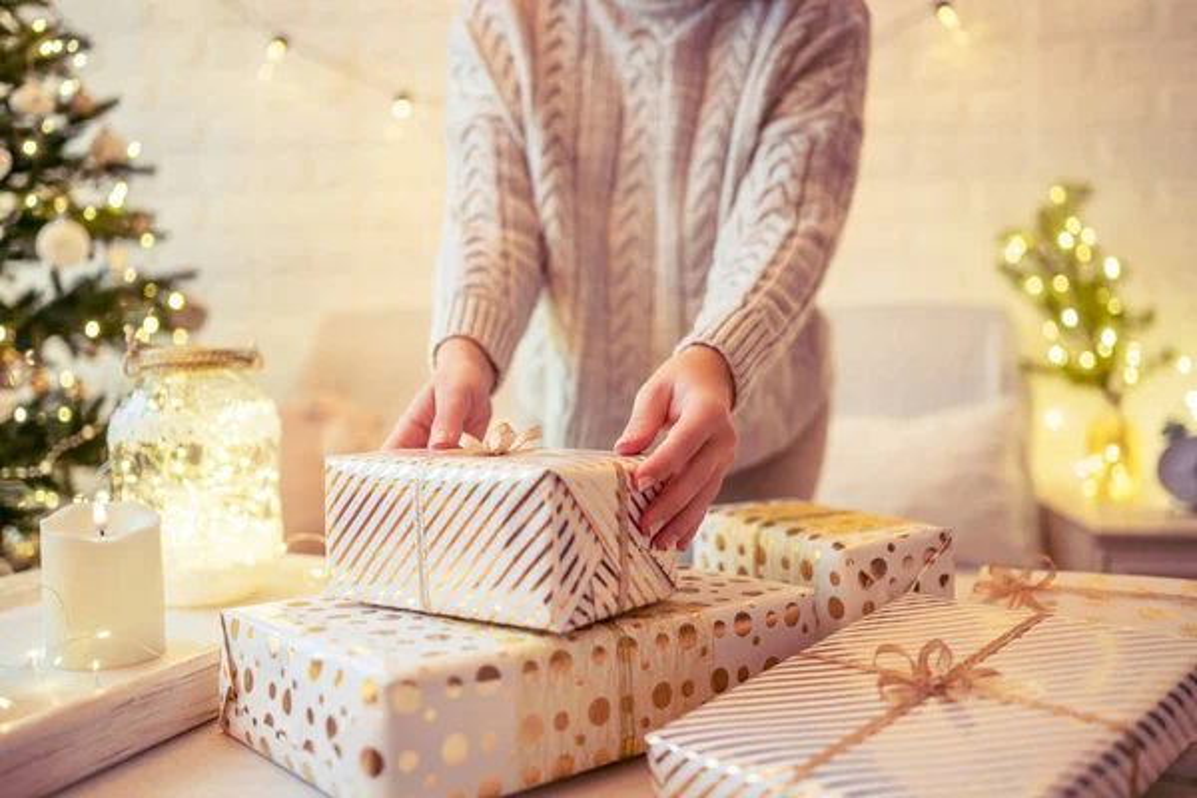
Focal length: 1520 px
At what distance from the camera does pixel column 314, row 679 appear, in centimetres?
88.3
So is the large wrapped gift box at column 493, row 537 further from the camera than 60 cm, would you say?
Yes
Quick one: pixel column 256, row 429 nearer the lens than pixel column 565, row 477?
No
